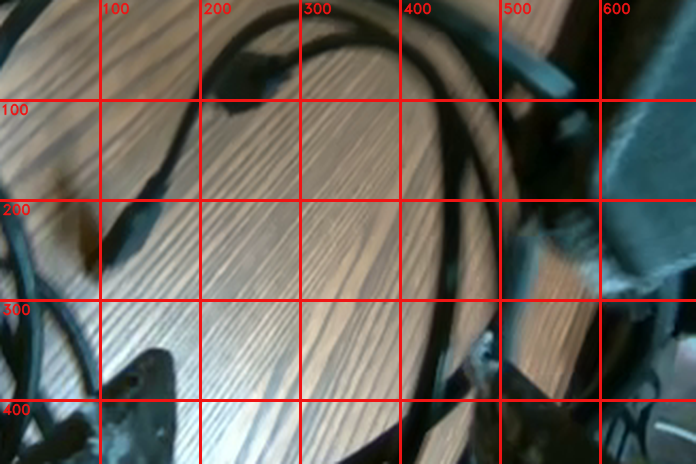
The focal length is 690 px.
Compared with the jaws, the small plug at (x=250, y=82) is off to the left.
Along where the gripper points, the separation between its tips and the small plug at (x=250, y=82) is 7 in.
